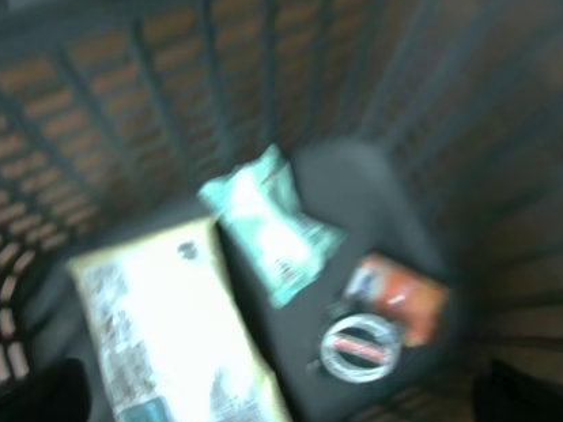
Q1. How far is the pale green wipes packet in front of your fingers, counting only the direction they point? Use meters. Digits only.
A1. 0.261

